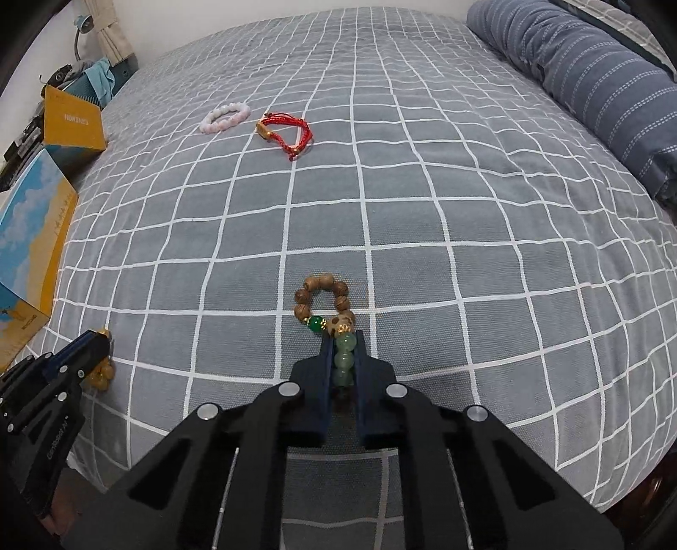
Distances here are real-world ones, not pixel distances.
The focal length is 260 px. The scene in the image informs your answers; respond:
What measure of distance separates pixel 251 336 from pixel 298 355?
1.09 inches

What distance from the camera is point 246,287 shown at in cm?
14.1

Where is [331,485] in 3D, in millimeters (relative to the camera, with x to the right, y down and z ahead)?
(-6, 94, 89)

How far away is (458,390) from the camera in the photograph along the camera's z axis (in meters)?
0.11

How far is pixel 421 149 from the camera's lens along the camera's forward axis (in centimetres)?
19.2

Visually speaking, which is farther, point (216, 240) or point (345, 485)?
point (216, 240)

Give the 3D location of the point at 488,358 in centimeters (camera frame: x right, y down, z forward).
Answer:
(7.5, 4.3, 11.7)

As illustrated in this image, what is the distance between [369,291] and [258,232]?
0.262 ft

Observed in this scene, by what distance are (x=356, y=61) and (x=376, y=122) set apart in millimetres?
287

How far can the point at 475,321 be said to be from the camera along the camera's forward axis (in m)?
0.13

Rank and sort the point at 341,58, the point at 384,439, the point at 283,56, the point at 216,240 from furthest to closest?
the point at 283,56, the point at 341,58, the point at 216,240, the point at 384,439

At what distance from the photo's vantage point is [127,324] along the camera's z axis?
0.435ft

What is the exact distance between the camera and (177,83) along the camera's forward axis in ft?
1.50

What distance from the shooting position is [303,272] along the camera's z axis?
0.14 m

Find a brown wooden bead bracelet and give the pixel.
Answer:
(324, 303)

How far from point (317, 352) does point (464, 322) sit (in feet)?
0.26

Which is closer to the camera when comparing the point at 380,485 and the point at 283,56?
the point at 380,485

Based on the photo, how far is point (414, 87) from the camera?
27.2 cm
